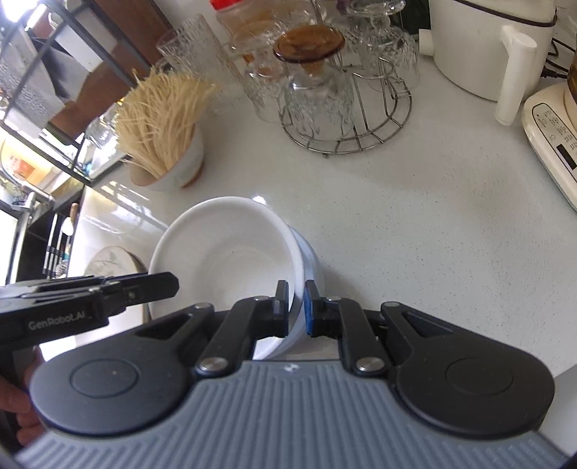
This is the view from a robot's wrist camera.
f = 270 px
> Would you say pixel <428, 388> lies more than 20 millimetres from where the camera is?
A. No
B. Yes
B
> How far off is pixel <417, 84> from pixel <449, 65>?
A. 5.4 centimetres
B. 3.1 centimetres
A
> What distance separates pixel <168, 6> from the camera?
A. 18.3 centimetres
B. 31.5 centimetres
B
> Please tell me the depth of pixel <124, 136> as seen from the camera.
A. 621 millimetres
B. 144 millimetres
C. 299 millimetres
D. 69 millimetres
C
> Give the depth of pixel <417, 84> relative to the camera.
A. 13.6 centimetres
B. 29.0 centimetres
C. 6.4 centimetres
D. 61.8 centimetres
B
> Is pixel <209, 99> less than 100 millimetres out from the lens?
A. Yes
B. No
B
